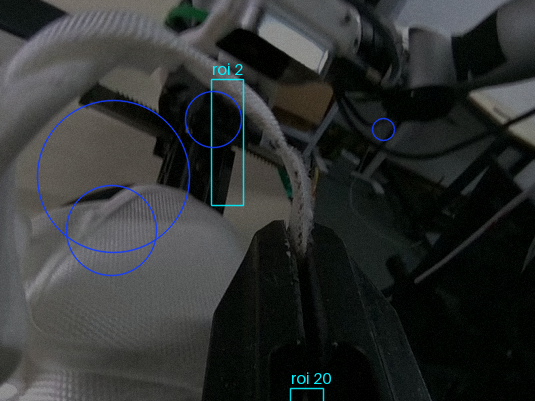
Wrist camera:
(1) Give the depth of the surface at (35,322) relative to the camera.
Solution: roughly 8.3 cm
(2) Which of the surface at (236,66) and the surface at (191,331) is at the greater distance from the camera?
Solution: the surface at (236,66)
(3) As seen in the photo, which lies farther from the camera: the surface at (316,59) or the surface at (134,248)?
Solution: the surface at (316,59)
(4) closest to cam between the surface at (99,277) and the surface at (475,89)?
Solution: the surface at (99,277)
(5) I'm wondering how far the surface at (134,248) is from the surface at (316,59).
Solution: roughly 9.0 cm
